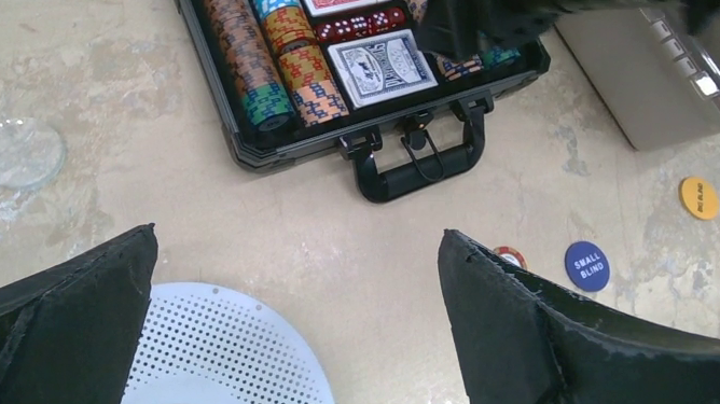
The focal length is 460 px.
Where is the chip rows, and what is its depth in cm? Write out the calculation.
Position in the image: (231, 17)
Endpoints: (220, 48), (261, 31)
Size in pixels = √((261 - 220)² + (48 - 31)²) = 44 px
True size ≈ 3.8 cm
Depth = focal length × true size / size in pixels = 460 × 3.8 / 44 = 39.7 cm
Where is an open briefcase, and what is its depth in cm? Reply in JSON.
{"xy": [290, 149], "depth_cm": 35.7}
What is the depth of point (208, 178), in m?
0.39
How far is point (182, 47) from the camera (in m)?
0.42
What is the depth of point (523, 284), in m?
0.10
